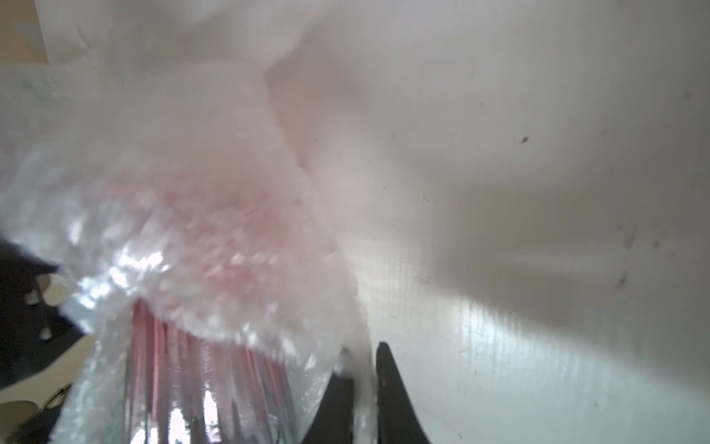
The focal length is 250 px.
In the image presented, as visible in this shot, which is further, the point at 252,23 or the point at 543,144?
the point at 252,23

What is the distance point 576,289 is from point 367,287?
88mm

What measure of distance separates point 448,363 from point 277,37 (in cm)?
18.1

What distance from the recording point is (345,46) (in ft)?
0.379

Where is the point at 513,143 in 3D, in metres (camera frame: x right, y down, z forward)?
(0.056, -0.025, 0.090)

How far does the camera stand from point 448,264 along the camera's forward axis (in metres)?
0.112

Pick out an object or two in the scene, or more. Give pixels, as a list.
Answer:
- vase [200, 376]

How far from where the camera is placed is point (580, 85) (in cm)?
7.8

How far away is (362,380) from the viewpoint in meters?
0.080

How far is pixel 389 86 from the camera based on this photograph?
0.355 feet

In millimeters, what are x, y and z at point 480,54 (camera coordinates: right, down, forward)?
(44, -55, 90)

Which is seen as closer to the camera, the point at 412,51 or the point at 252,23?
the point at 412,51

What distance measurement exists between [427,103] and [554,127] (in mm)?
45

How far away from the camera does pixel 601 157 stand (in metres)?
0.079

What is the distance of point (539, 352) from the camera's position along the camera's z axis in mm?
99

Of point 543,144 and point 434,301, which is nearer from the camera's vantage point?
point 543,144

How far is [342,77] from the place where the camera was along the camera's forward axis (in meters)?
0.119

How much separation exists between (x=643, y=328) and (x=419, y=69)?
0.115 metres
